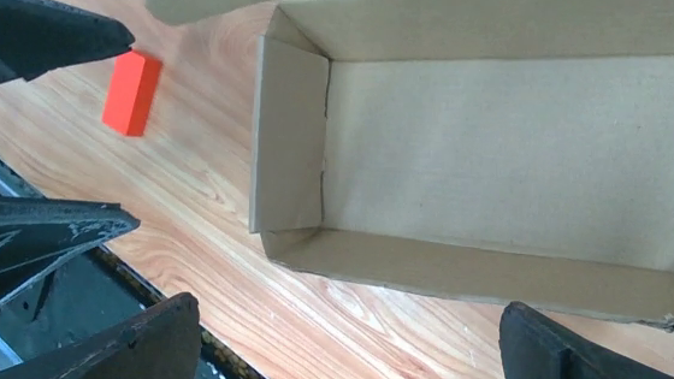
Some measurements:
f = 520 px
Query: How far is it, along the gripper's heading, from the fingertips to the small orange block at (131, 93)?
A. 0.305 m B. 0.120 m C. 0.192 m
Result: C
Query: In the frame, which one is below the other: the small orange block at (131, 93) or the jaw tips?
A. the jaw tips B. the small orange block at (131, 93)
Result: A
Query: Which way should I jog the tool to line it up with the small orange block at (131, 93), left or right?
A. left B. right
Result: A
